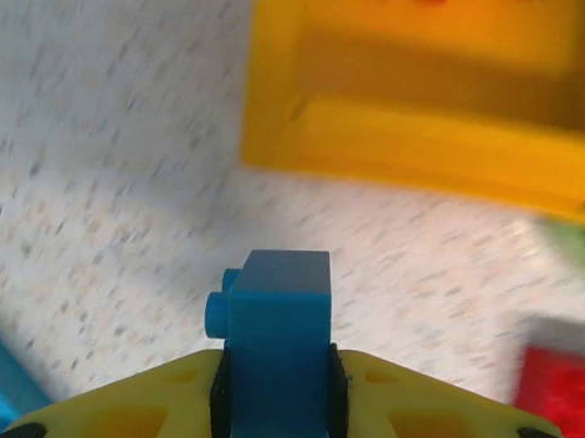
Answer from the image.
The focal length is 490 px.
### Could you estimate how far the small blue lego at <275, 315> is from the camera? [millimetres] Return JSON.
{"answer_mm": 87}

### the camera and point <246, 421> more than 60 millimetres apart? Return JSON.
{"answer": true}

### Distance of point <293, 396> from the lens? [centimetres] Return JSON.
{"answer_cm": 8.9}

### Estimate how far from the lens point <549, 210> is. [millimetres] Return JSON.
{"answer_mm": 144}

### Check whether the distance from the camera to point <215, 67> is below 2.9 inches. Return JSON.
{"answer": false}

